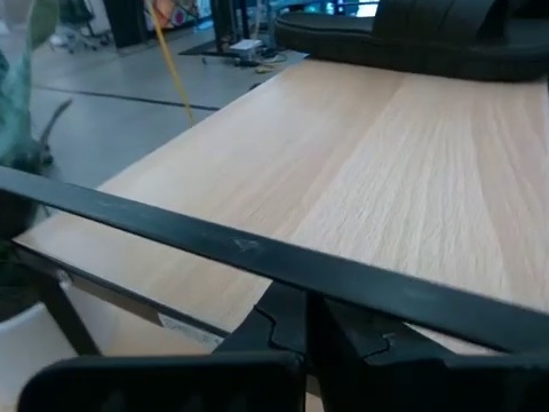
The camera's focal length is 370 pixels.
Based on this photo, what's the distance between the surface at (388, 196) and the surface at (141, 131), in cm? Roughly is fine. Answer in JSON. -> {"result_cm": 297}
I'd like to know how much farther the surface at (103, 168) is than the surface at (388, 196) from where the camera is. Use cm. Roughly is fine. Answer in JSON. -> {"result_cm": 222}
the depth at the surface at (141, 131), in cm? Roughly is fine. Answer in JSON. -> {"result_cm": 287}
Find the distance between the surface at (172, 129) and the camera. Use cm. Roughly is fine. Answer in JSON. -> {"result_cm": 284}
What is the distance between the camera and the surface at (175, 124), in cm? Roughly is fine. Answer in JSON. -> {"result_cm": 292}
